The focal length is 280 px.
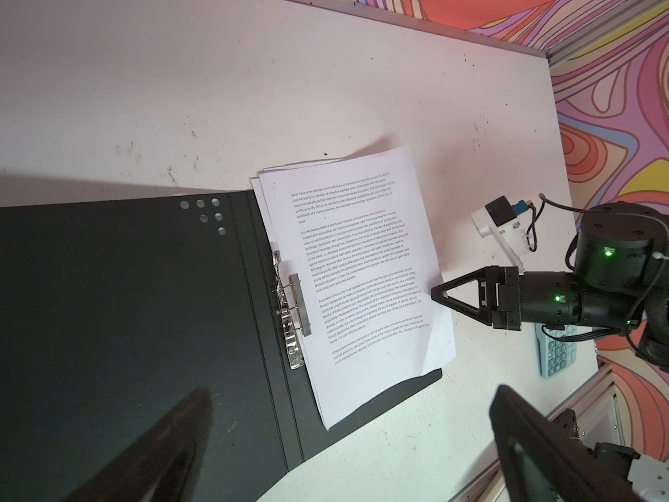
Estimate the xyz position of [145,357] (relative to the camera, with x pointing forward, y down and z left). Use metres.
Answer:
(0.257, 0.088, 0.166)

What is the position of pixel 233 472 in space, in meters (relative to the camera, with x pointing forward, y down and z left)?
(0.302, 0.217, 0.106)

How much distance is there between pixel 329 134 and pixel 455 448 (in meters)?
0.49

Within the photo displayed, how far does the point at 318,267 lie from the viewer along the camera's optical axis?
360 mm

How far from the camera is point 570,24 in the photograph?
0.58m

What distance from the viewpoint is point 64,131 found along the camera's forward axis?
0.27 meters

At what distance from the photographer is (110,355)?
9.35 inches

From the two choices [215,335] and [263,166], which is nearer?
[215,335]

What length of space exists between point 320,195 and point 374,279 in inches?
5.16

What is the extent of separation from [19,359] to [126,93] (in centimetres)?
23.3

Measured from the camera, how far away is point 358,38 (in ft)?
1.35

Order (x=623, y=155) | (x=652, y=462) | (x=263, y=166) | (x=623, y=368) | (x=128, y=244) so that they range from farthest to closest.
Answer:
(x=623, y=368) > (x=623, y=155) > (x=652, y=462) > (x=263, y=166) > (x=128, y=244)

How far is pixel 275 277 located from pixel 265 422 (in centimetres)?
15.2

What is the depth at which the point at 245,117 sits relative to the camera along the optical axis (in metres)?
0.34

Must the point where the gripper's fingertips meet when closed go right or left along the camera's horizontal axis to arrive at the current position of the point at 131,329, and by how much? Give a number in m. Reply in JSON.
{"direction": "left", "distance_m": 0.179}

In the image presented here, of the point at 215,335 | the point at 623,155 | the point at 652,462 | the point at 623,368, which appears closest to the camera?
the point at 215,335

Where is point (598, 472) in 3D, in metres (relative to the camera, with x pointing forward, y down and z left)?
(0.060, 0.045, -0.058)

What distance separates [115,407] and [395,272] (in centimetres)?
33.1

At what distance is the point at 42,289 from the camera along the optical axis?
215mm

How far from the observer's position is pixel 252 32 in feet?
1.13

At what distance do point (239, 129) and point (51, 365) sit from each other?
0.26 m

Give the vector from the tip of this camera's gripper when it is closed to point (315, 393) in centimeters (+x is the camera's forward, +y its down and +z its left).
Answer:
(25.1, 11.3, 2.6)

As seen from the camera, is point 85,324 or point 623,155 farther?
point 623,155

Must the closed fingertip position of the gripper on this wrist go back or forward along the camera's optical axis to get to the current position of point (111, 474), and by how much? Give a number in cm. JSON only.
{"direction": "back", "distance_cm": 3.1}

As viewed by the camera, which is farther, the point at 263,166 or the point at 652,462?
the point at 652,462

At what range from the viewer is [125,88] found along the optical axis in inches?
11.32

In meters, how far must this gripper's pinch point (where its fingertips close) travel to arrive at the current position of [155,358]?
0.24
